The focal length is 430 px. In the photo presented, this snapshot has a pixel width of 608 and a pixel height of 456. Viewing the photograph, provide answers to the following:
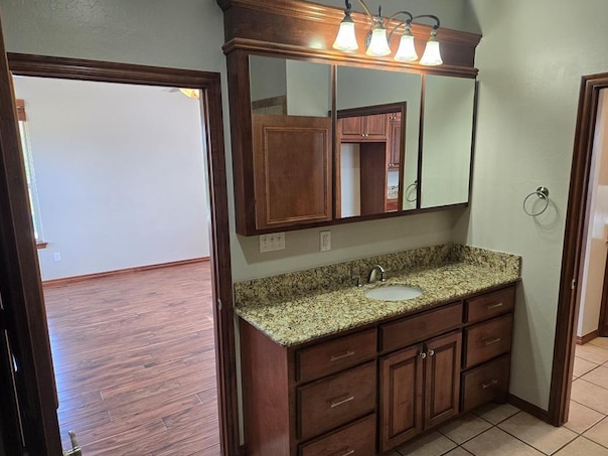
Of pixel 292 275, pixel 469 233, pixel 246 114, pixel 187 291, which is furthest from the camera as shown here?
pixel 187 291

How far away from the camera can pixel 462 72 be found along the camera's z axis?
258 cm

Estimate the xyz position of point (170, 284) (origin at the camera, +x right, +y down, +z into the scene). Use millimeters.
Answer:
(-1687, 714, 5466)

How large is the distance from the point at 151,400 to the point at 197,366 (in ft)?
1.57

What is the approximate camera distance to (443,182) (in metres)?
2.66

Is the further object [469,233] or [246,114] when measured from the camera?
[469,233]

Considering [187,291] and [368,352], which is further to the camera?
[187,291]

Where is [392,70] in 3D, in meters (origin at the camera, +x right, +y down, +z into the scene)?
(0.48, -0.85, 2.34)

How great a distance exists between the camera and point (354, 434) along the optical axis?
2.04 metres

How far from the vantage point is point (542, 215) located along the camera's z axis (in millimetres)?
2447

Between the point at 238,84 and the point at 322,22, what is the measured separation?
545 millimetres

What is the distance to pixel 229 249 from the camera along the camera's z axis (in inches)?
82.7

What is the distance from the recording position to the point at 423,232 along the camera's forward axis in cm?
284

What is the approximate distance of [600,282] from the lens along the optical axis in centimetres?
359

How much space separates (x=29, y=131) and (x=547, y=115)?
5374 millimetres

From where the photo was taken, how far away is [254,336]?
2054mm

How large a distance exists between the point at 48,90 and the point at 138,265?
244 cm

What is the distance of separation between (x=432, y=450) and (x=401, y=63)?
2.12 meters

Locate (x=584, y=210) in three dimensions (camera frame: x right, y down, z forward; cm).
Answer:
(150, -9, 229)

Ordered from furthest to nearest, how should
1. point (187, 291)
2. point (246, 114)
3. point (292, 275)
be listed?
point (187, 291)
point (292, 275)
point (246, 114)

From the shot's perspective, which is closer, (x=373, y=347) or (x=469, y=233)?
(x=373, y=347)

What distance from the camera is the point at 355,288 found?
2437 mm

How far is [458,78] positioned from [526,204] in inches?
33.5
